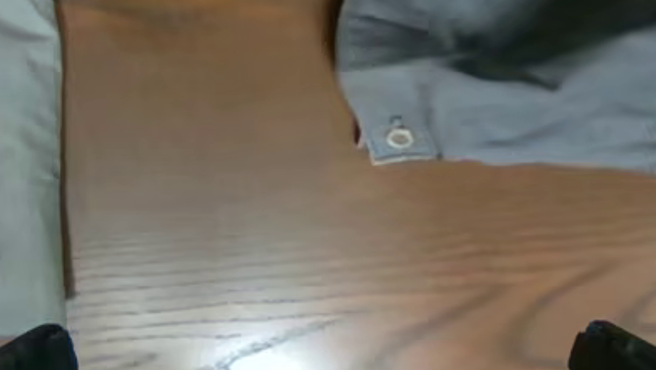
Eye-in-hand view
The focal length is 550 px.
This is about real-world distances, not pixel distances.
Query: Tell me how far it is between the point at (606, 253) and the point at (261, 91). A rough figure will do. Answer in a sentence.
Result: The distance from the point at (606, 253) to the point at (261, 91) is 265 millimeters.
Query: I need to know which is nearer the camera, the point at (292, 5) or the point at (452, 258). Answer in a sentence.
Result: Of the point at (292, 5) and the point at (452, 258), the camera is closer to the point at (292, 5).
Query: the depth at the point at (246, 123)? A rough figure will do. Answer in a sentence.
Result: Along the camera's viewing axis, the point at (246, 123) is 305 millimeters out.
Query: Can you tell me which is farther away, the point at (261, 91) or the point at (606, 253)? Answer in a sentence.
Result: Between the point at (261, 91) and the point at (606, 253), the greater distance from the camera belongs to the point at (606, 253).
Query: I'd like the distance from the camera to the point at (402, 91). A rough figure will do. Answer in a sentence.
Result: The point at (402, 91) sits 291 millimeters from the camera.
